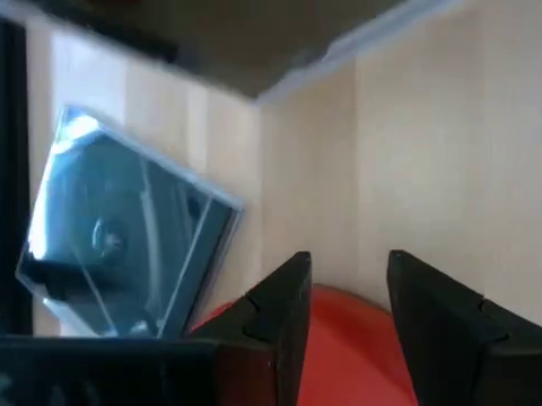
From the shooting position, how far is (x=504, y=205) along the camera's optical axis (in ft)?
0.42

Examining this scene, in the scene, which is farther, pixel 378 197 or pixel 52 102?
pixel 52 102

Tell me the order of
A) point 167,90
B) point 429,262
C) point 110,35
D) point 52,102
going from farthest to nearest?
point 52,102
point 167,90
point 429,262
point 110,35

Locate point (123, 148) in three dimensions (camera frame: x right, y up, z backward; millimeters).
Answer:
(-87, 32, -226)

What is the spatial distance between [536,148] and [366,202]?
0.07 m

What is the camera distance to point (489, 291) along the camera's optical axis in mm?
131

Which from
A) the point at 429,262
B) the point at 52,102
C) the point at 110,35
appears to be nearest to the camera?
the point at 110,35

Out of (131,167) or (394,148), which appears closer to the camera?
(394,148)

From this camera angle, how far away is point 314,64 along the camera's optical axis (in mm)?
168

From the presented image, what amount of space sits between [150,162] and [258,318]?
0.551 feet

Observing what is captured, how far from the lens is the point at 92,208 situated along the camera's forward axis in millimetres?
240

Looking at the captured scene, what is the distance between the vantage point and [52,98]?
26.6cm

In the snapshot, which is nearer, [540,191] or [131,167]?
[540,191]

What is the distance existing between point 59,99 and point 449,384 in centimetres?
28.5

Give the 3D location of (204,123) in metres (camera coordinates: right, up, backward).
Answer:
(-0.035, 0.042, -0.200)

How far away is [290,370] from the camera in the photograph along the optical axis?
0.248 ft

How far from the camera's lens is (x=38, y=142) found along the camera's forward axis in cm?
27.4

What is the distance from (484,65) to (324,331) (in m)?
0.12

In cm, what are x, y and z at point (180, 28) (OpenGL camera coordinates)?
(-2.8, 5.4, -11.6)

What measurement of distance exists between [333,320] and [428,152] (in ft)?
0.25

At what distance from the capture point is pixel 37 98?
0.28 meters

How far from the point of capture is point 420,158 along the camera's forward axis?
144 millimetres

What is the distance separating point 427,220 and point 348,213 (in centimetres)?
3.4
